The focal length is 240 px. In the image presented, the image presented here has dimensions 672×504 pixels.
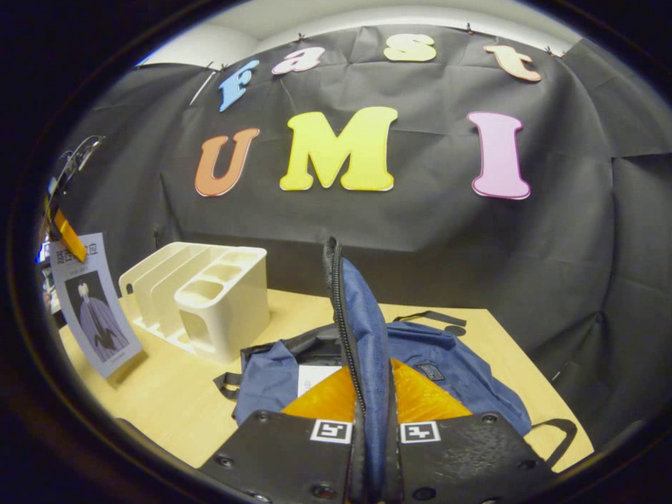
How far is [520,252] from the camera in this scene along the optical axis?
1.563ft

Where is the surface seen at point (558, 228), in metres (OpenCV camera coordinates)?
(0.575, -0.093, 0.413)

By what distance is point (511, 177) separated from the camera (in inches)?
17.34

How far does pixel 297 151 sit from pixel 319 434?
30.62 inches

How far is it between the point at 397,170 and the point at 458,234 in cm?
24.4

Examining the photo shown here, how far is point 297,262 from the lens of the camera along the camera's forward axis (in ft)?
2.310

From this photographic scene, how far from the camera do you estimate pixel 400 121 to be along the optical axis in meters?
0.560

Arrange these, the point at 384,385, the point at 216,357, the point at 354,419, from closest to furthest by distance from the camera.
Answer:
the point at 354,419, the point at 384,385, the point at 216,357

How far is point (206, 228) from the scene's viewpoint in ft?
2.731

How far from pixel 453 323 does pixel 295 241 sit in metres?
0.506

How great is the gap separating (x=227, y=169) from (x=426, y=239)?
2.507 ft

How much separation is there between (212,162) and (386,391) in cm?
104.1

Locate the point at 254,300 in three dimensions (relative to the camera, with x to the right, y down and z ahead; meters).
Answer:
(-0.161, 0.100, 0.431)

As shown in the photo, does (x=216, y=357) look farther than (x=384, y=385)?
Yes

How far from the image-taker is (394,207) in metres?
0.585

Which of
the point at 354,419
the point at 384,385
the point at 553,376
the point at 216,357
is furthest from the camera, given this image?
the point at 553,376

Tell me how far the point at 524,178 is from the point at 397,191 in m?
0.342

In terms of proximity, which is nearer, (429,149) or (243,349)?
(243,349)

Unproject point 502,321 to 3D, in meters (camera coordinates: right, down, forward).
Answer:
(0.468, 0.214, 0.520)

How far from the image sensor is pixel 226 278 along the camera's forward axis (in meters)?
0.435

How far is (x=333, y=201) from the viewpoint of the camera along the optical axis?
653 mm

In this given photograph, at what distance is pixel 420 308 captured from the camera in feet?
2.026

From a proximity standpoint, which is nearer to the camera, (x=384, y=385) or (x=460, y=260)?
(x=384, y=385)
